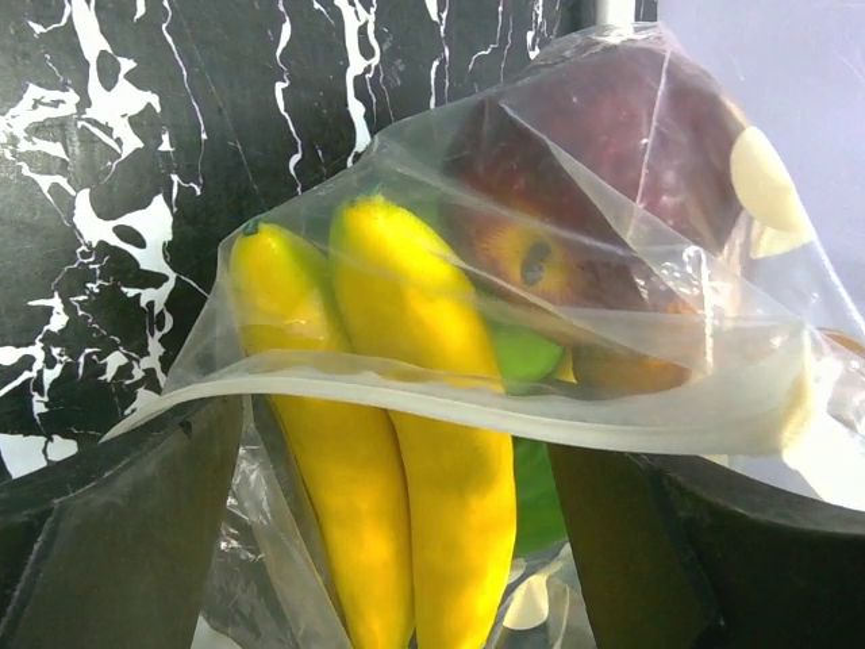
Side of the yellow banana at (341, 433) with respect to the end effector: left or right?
left

